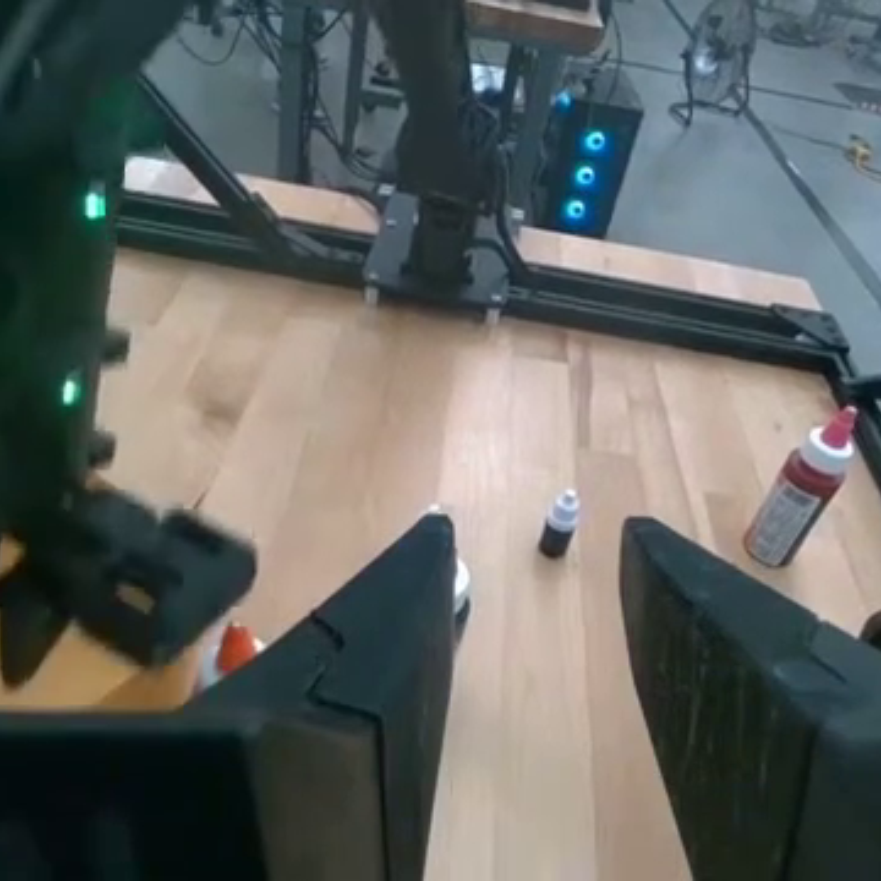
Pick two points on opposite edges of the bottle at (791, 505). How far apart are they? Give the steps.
Actual size ≈ 11.4 cm
Opposite edges: (757, 557), (855, 410)
Apparent size = √((855 - 757)² + (557 - 410)²) = 177 px
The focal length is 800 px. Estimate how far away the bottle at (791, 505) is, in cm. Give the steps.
Depth = focal length × actual size / apparent size = 800 × 11.4 / 177 = 51.5 cm
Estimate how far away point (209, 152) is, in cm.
64.4
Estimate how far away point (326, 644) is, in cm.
7.0
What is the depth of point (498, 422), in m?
0.595
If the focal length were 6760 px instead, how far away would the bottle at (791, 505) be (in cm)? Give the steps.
Depth = focal length × actual size / apparent size = 6760 × 11.4 / 177 = 435.4 cm
